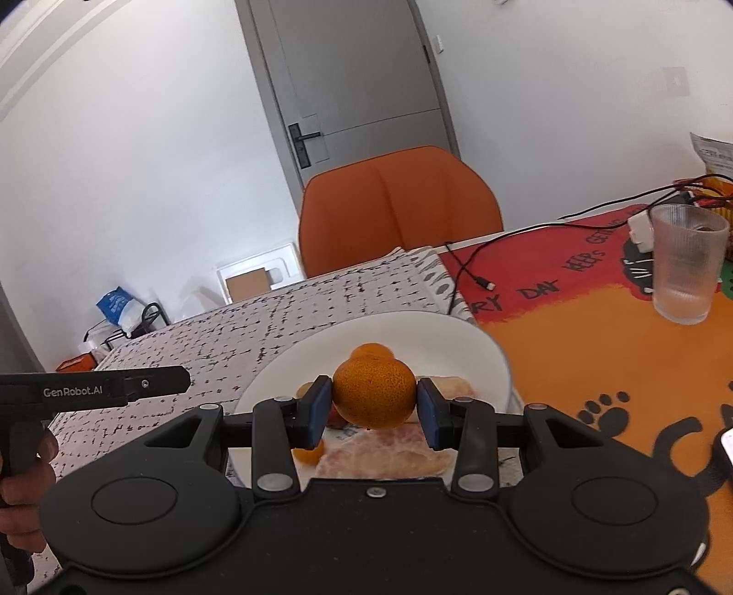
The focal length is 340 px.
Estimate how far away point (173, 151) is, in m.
1.453
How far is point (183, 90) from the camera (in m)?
1.319
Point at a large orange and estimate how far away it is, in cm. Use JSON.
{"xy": [372, 389], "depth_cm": 12.4}
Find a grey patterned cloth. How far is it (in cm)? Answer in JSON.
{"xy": [222, 346], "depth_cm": 43.0}
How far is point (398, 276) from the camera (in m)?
0.466
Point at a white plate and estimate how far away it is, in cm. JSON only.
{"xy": [434, 343], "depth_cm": 28.0}
